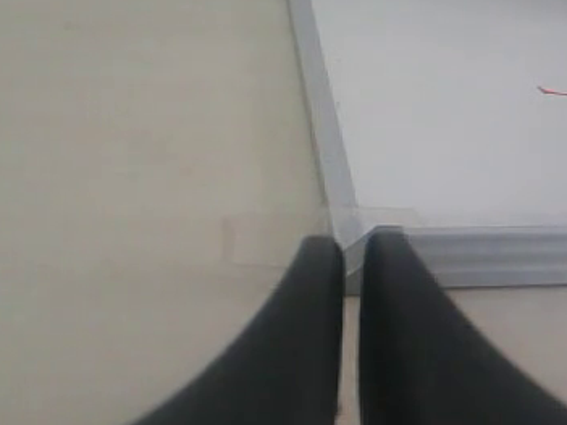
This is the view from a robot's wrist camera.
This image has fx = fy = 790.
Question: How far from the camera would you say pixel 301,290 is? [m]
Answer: about 0.101 meters

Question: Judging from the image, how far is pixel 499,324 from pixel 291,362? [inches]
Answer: about 10.6 inches

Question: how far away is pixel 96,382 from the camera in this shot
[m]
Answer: about 0.310 meters

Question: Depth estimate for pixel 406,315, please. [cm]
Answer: about 9.3 centimeters

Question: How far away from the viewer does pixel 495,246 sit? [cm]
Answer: about 34.5 centimeters

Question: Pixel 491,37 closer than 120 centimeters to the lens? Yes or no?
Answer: yes

